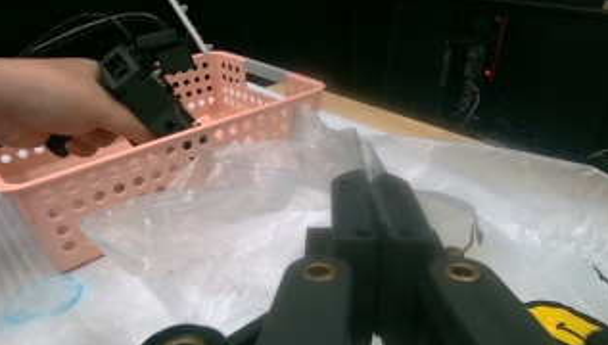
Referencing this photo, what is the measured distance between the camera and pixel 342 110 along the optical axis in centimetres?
61.7

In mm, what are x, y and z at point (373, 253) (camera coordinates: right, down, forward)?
(14, 16, 80)

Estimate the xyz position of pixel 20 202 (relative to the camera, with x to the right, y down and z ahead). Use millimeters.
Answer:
(-182, 20, 280)

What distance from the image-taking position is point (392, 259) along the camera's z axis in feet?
0.254

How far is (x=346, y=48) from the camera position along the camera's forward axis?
1.534 metres

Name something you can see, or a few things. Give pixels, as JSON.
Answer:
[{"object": "clear plastic bag", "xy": [539, 204]}]

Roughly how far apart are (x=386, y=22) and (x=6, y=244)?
133.0 cm

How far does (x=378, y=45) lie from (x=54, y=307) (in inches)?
54.32

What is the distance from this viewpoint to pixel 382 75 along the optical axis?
1523mm

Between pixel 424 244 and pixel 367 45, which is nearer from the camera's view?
pixel 424 244

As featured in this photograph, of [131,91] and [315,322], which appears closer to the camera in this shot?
[315,322]

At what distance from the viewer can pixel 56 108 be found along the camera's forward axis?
0.331 m

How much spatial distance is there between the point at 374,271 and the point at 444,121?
6.522 ft

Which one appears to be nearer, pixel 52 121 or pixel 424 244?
pixel 424 244

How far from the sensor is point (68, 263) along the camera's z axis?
31.9 centimetres

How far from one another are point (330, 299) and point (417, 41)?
1.647m

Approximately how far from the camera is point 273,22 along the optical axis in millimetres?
1439

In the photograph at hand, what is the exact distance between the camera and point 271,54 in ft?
4.817
